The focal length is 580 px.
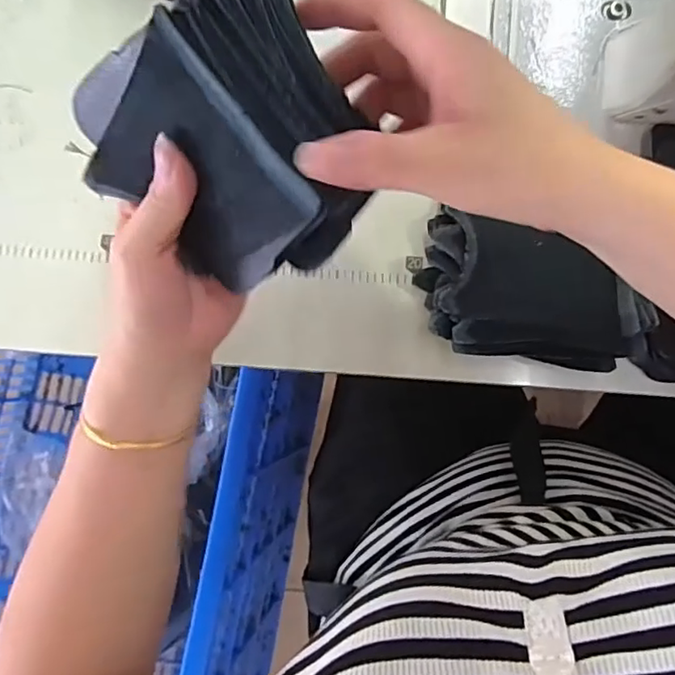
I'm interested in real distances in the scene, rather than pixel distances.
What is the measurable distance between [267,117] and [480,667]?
0.725 ft

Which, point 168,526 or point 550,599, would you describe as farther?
point 168,526

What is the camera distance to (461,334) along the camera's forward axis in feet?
1.096

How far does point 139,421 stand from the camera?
1.058ft

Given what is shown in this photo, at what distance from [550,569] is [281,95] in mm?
220

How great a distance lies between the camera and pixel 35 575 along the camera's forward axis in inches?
13.49

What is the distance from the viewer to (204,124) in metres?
0.247

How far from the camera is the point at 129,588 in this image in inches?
13.66

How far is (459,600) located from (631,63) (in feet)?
1.066

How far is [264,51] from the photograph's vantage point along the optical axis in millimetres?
229

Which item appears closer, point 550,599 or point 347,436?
point 550,599

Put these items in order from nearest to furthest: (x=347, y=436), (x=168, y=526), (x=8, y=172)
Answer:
(x=168, y=526) → (x=8, y=172) → (x=347, y=436)

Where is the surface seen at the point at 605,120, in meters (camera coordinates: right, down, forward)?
(0.174, -0.140, 0.346)

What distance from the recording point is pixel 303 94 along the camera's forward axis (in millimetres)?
233

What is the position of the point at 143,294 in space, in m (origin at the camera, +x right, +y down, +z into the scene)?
(-0.087, -0.021, 0.292)

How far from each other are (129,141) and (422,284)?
183 millimetres

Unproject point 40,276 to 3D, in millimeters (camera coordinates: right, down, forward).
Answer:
(-220, -49, 490)

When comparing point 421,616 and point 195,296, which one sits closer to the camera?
point 421,616

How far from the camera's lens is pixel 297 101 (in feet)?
0.765

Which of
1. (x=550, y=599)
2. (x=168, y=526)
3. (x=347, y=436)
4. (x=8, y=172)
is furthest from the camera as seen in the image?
(x=347, y=436)

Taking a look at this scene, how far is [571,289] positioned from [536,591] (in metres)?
0.177

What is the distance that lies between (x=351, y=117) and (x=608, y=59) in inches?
8.40

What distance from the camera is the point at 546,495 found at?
15.45 inches
